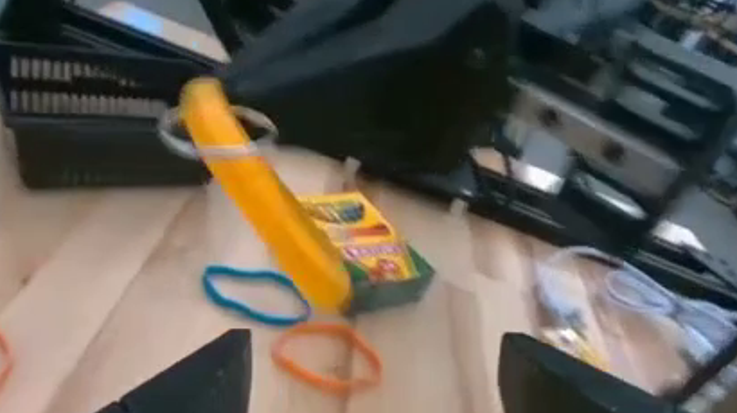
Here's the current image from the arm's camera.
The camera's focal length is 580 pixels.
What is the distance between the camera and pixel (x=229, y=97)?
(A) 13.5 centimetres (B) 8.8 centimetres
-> (A)
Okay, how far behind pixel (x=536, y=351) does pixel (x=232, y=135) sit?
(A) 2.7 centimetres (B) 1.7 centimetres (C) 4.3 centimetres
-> (A)
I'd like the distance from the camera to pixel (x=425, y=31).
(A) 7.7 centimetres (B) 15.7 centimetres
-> (B)
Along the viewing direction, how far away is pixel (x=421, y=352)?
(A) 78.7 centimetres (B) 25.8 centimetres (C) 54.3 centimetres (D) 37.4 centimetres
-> (D)
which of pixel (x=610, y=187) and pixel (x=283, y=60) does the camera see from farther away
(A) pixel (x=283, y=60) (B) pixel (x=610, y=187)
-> (B)
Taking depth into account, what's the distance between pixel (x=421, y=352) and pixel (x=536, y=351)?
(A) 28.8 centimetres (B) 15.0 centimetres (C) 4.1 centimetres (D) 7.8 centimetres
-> (A)
